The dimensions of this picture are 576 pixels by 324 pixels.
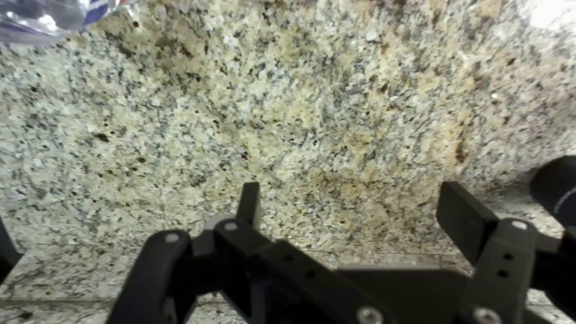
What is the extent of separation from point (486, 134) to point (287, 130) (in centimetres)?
21.6

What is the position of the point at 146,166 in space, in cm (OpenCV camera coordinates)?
(-15.3, 0.4, 35.1)

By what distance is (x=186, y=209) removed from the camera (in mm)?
389

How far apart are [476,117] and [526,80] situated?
0.055 metres

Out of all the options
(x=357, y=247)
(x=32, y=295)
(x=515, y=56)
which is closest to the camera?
(x=515, y=56)

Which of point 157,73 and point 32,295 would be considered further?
point 32,295

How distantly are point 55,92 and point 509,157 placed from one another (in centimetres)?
47.4

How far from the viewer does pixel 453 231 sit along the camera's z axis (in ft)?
0.482

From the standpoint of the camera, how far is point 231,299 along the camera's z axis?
111mm

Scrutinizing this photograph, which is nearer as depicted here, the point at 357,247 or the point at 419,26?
the point at 419,26

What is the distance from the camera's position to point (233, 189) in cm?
37.8

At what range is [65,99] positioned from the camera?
0.303m

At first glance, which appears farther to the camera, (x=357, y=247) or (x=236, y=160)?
(x=357, y=247)

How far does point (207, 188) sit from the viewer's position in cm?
37.4

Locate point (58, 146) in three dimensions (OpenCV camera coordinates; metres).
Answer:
(-0.231, -0.016, 0.330)

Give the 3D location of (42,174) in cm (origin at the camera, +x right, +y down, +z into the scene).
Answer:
(-26.0, 1.2, 34.7)

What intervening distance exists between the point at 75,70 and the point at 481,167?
430 millimetres

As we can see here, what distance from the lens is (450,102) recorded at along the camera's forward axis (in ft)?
1.092

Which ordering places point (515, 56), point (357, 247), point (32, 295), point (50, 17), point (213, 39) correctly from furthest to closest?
point (357, 247), point (32, 295), point (515, 56), point (213, 39), point (50, 17)

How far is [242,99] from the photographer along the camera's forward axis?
0.316 meters

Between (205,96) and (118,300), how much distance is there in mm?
252

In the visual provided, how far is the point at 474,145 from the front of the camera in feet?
1.198

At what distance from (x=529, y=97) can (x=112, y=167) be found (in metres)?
0.437
